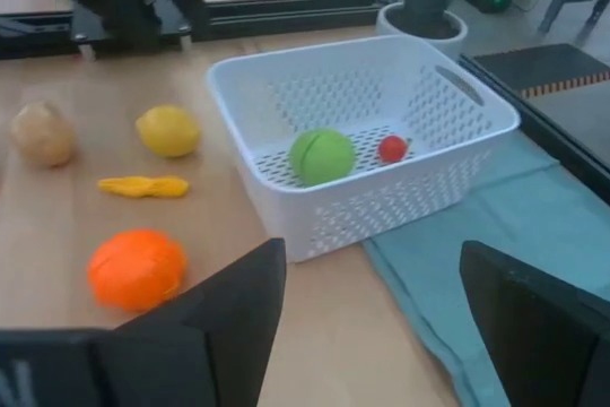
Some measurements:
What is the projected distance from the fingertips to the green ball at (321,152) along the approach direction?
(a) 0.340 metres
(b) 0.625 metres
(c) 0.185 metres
c
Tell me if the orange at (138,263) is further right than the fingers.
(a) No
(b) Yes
a
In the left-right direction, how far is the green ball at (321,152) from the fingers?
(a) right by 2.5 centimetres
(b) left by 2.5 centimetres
b
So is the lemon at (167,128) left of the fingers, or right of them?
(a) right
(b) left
b
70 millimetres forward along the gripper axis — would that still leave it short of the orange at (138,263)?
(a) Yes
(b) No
a
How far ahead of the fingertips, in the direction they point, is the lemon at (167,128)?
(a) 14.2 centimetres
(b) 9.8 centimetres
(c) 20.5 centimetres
c
